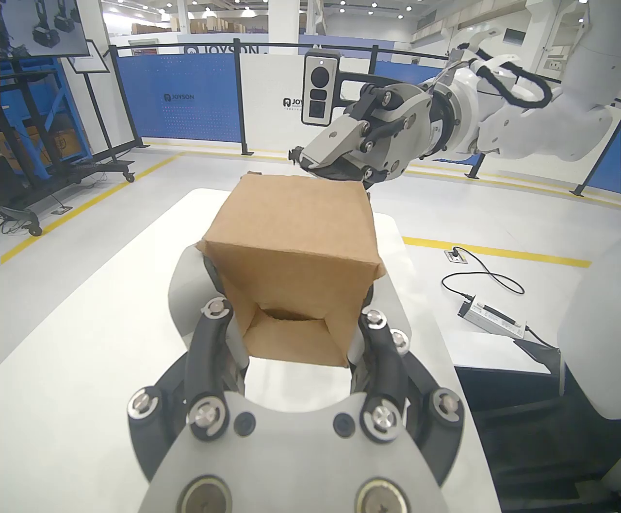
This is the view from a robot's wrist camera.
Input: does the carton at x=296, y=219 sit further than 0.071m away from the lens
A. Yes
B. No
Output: A
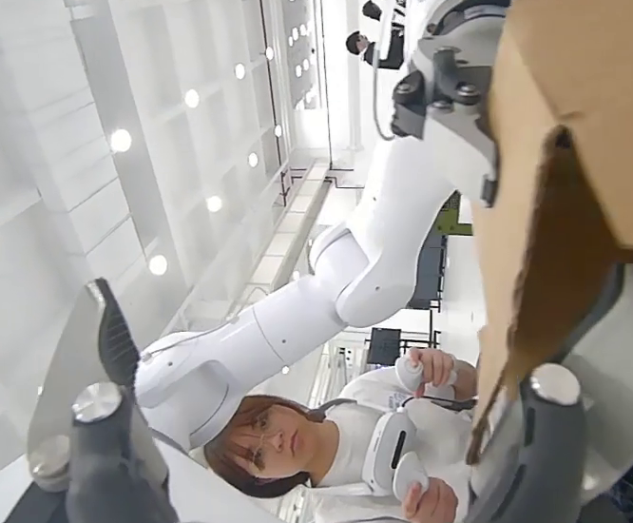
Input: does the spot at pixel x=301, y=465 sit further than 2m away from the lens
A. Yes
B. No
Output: B
